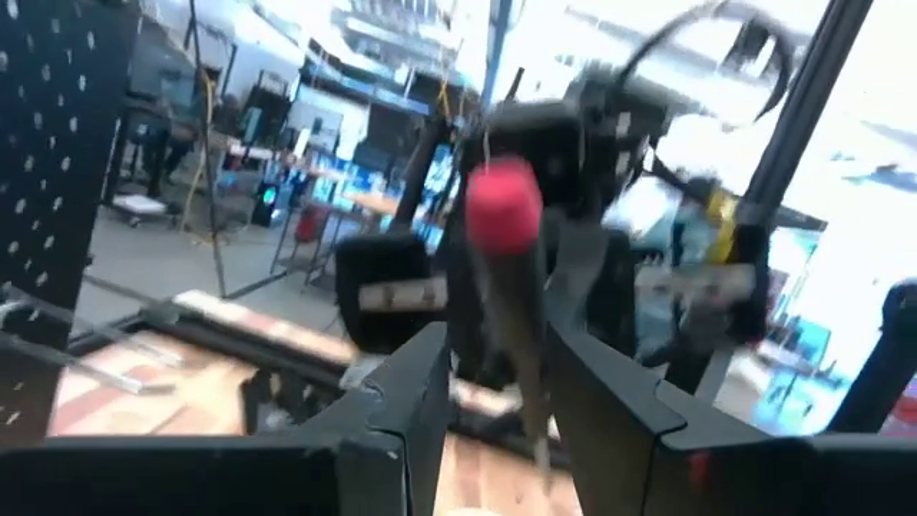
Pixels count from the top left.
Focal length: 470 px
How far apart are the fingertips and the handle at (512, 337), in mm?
About 4mm

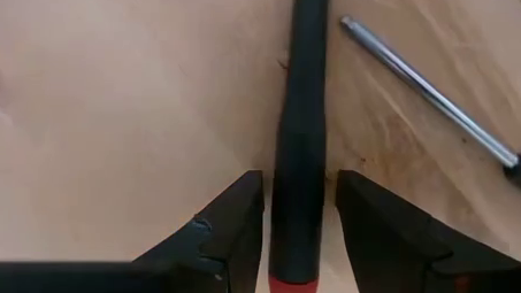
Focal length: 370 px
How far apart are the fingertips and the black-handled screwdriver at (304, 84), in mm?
About 32mm

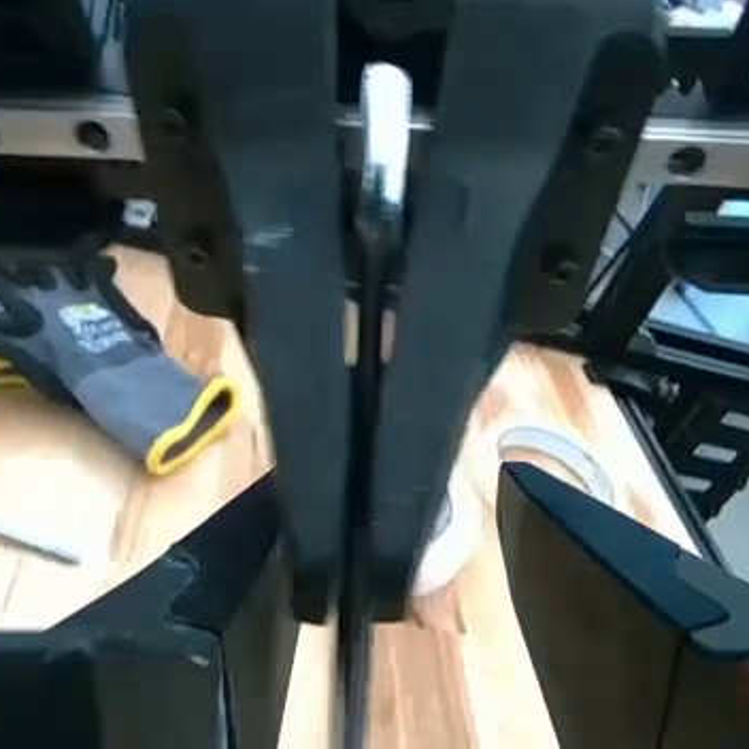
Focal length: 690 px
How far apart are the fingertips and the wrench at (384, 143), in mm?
About 54mm

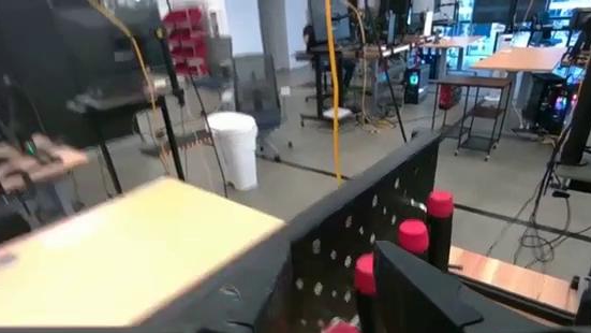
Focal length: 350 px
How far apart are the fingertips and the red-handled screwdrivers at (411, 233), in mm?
About 67mm

